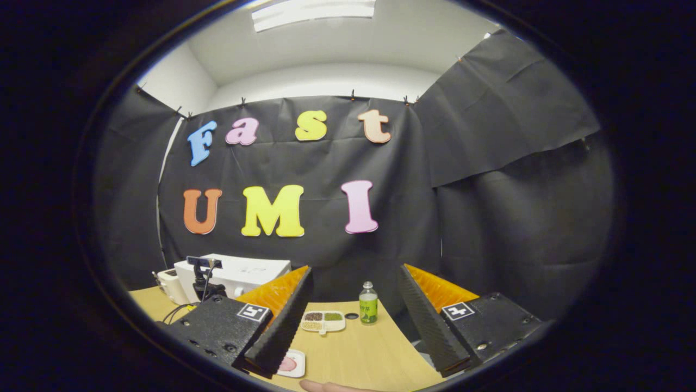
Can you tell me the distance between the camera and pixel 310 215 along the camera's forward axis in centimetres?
83.5

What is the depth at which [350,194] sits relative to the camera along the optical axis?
87.0 centimetres

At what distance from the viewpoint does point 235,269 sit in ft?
1.57

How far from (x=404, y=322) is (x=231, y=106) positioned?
1929mm

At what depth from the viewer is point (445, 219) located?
79.3cm

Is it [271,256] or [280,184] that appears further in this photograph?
[280,184]

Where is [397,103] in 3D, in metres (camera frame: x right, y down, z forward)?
(0.339, -0.785, 1.043)

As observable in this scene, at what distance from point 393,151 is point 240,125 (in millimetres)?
973

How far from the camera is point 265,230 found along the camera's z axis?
792 millimetres

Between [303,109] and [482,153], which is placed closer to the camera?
[482,153]

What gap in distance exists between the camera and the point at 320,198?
0.86 metres

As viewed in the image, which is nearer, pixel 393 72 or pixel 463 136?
pixel 463 136

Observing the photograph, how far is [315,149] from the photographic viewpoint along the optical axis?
906 millimetres

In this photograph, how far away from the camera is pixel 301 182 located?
87.0cm

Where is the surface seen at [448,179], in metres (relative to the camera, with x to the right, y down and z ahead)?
(0.496, -0.113, 0.770)

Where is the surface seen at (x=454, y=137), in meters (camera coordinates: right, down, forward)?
(0.524, -0.354, 0.712)

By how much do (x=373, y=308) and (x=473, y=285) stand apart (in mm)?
471

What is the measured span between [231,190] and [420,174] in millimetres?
1055

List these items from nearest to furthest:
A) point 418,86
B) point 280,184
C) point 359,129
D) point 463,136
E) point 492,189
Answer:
point 492,189
point 463,136
point 280,184
point 359,129
point 418,86

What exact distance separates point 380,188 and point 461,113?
623 mm

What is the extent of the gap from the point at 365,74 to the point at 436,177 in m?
1.30

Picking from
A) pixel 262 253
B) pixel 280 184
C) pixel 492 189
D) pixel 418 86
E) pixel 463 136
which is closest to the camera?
pixel 492 189

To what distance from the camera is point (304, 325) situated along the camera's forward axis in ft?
1.48
